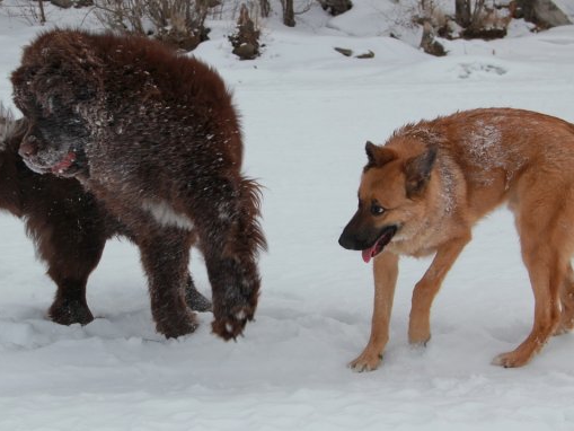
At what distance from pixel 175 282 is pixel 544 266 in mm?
2103

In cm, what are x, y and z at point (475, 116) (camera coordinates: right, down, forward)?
(121, -63, 472)

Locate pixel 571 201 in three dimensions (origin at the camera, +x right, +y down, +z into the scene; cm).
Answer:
(157, -8, 407)

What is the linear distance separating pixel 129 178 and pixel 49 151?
0.48 metres

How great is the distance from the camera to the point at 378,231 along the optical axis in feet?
13.4

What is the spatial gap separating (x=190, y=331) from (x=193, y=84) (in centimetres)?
152

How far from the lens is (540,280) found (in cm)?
408

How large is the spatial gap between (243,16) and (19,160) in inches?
577

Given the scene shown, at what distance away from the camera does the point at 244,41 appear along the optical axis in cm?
1800

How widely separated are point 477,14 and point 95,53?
19.2 metres

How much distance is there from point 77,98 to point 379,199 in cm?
170

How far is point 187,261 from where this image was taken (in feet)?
14.3

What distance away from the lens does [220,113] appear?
394 centimetres

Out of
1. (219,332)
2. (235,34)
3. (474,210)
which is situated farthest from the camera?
(235,34)

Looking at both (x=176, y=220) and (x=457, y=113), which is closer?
(x=176, y=220)

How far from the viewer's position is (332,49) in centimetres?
1841

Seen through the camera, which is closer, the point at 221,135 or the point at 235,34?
the point at 221,135

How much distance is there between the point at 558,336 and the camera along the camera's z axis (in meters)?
4.30

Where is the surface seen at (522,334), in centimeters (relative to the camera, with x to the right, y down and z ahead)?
(142, 72, 445)

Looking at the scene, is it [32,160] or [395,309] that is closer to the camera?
[32,160]

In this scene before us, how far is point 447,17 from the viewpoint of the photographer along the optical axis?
21.4m

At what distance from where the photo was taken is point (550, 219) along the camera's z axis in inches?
161

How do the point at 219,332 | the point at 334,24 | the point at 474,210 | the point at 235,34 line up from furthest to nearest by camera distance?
1. the point at 334,24
2. the point at 235,34
3. the point at 474,210
4. the point at 219,332
